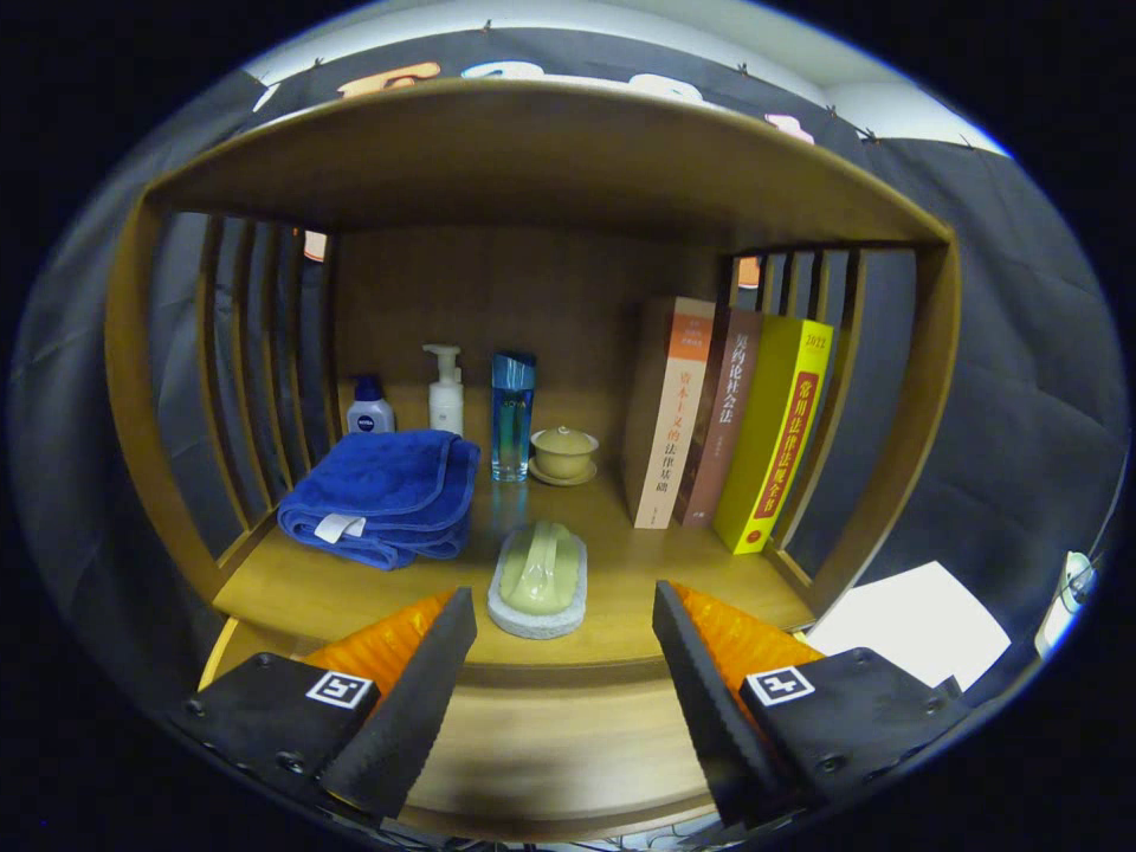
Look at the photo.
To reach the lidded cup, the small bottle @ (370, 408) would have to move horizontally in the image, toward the right.
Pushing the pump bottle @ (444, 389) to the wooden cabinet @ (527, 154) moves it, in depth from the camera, closer
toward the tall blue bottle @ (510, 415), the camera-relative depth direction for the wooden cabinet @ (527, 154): farther
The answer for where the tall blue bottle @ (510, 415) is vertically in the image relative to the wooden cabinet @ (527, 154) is down.
